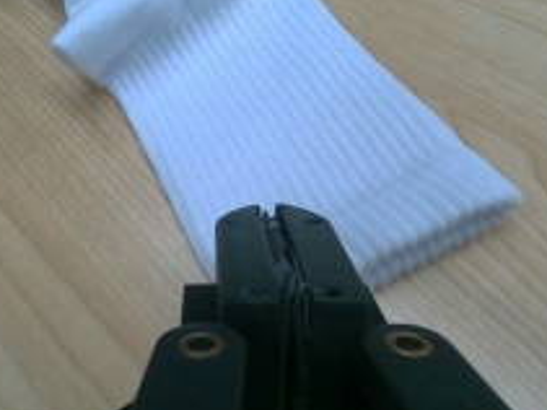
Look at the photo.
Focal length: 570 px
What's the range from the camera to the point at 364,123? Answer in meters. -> About 0.153 m.
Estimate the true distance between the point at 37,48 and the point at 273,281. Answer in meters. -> About 0.154 m.
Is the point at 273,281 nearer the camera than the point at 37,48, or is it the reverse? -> The point at 273,281.
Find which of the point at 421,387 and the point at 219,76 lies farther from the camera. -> The point at 219,76.
